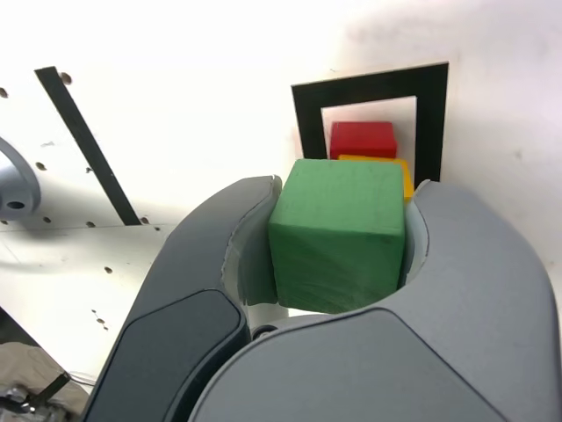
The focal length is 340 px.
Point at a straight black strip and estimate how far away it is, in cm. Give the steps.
Pixel: (47, 75)
Opposite edges: (44, 67), (131, 224)
Size in pixels = sqrt((131 - 44)^2 + (224 - 67)^2) = 179 px
Real size ≈ 14.8 cm
Distance = focal length * real size / size in pixels = 340 * 14.8 / 179 = 28.1 cm
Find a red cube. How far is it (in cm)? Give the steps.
Pixel: (354, 138)
Opposite edges: (331, 140), (394, 140)
Size in pixels = 394 - 331 = 63 px
Real size ≈ 3.9 cm
Distance = focal length * real size / size in pixels = 340 * 3.9 / 63 = 21.0 cm
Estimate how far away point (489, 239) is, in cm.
7.4
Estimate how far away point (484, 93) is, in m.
0.211
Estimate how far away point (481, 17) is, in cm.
18.9
